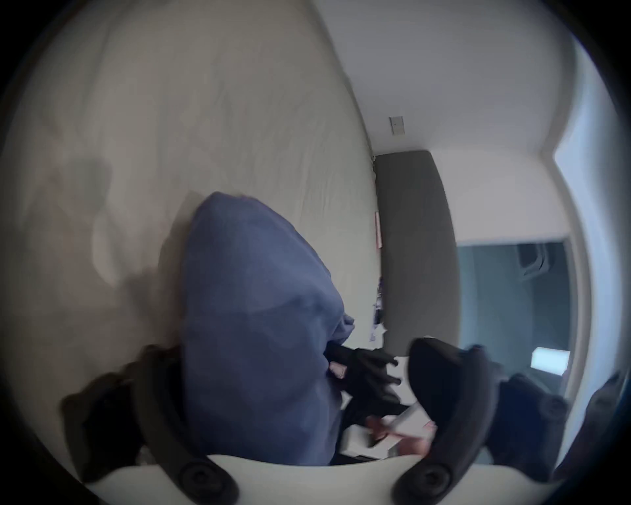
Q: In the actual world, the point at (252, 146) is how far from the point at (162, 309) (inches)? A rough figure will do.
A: 5 in
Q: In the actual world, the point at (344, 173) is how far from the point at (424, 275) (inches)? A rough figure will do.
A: 34 in
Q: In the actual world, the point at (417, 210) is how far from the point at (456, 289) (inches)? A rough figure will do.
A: 22 in
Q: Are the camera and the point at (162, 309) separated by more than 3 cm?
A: Yes.
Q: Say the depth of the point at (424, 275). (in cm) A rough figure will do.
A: It's 97 cm away.
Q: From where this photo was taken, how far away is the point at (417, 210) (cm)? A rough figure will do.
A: Looks like 111 cm.
